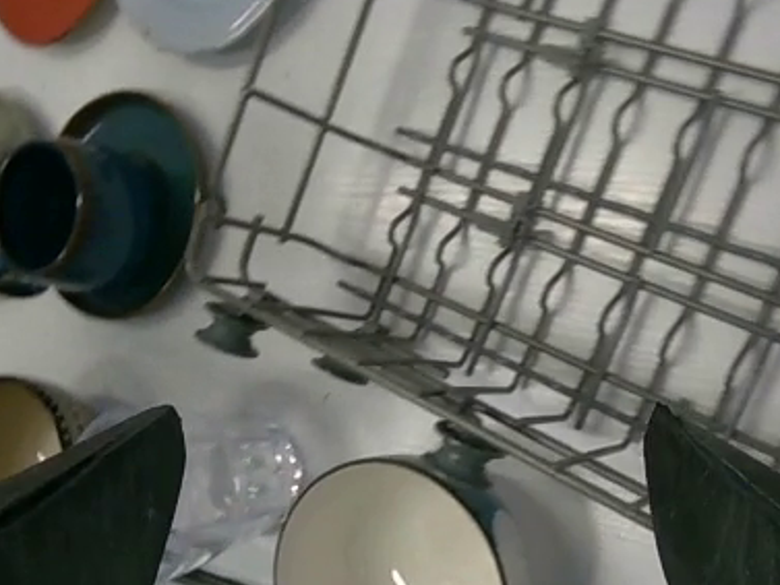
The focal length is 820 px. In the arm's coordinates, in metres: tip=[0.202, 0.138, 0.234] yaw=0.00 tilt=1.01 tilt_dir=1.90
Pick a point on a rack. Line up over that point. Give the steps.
Rack: at (754, 149)
Going straight down, the gripper lands at: (676, 394)
Error right in the image: about 0.033 m
Error up in the image: about 0.102 m
Image right, in the arm's axes = (cos(yaw), sin(yaw)) = (cos(0.00), sin(0.00)) = (1.000, 0.000)
Image up, in the arm's axes = (-sin(yaw), cos(yaw)) = (0.000, 1.000)
Move = error right * image right + error up * image up = 0.033 * (1.000, 0.000) + 0.102 * (0.000, 1.000) = (0.033, 0.102) m
Goal = tip + move = (0.202, 0.138) + (0.033, 0.102) = (0.235, 0.240) m
Length of the move = sqrt(0.033^2 + 0.102^2) = 0.107 m
Lined up already (within 0.02 m)? 0.107 >= 0.02, so no
